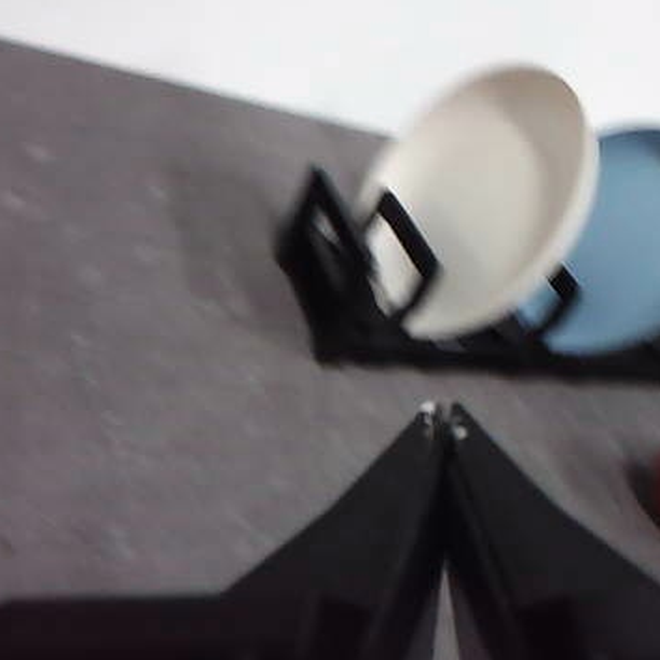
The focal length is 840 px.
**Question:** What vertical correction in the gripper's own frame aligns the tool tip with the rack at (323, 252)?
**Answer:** Down: 11.5 centimeters.

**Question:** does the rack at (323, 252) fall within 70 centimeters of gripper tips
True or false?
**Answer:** True.

